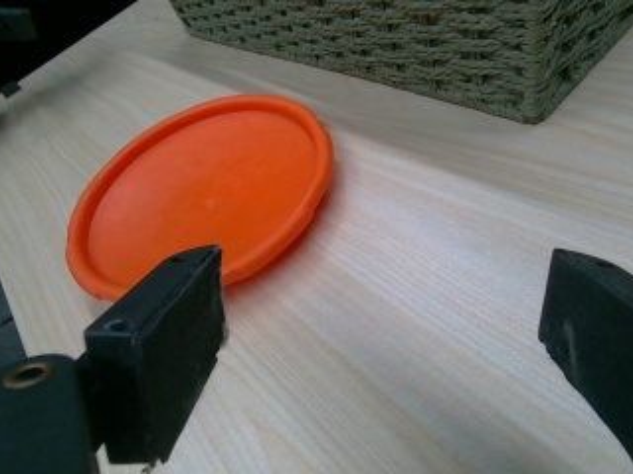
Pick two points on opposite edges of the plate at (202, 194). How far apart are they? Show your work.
Physical size ≈ 15.5 cm
Edge pixels: (68, 261), (331, 142)
Size in the image = √((331 − 68)² + (261 − 142)²) = 289 px
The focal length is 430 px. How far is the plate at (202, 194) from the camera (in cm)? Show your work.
Depth = focal length × physical size / size in the image = 430 × 15.5 / 289 = 23.1 cm
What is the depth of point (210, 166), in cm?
26.6
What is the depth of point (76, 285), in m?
0.249
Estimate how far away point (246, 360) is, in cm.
17.8
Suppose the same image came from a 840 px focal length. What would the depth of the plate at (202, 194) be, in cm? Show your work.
Depth = focal length × physical size / size in the image = 840 × 15.5 / 289 = 45.1 cm
